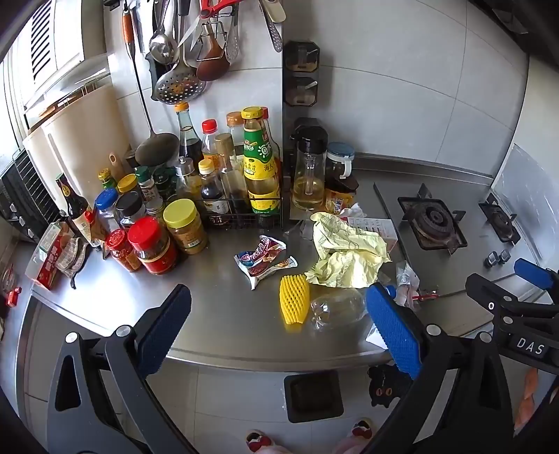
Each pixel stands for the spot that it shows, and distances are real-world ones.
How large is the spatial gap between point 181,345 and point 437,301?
525mm

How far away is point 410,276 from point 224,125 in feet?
1.748

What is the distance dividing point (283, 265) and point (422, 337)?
32.3 cm

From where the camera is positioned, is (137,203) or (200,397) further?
(200,397)

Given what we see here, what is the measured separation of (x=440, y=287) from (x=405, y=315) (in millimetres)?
433

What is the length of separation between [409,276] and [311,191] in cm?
29.0

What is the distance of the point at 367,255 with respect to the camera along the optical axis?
0.352 m

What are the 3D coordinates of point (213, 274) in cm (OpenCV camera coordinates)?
(-13.7, 10.3, 42.1)

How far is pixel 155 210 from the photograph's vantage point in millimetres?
391

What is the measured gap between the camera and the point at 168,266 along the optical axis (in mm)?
401

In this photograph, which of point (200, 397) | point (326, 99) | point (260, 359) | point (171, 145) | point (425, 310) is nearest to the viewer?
point (260, 359)

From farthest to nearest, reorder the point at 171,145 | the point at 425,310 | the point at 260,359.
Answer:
the point at 171,145
the point at 425,310
the point at 260,359

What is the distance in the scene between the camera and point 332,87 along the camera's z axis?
0.506m

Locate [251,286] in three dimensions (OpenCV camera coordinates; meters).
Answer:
(-0.056, 0.120, 0.403)

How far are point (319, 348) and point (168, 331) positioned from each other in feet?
1.021

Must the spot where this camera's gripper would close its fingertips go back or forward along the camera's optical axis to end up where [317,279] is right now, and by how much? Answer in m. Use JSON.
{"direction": "forward", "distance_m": 0.218}

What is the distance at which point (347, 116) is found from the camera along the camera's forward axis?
57.1 centimetres

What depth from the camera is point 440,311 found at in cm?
33.7

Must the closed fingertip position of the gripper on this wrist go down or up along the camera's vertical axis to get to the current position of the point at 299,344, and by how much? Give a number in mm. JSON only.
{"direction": "down", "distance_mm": 168}

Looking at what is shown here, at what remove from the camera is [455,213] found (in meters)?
0.475

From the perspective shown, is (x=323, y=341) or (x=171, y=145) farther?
(x=171, y=145)

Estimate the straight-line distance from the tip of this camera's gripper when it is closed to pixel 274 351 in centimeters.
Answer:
25.8

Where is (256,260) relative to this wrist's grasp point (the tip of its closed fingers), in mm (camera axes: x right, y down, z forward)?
(-46, 35, 288)

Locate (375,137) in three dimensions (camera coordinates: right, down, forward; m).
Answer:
(0.314, -0.287, 0.617)

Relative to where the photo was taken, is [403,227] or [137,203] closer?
[137,203]

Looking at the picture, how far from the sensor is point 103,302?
0.350 meters

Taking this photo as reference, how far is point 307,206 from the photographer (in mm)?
533
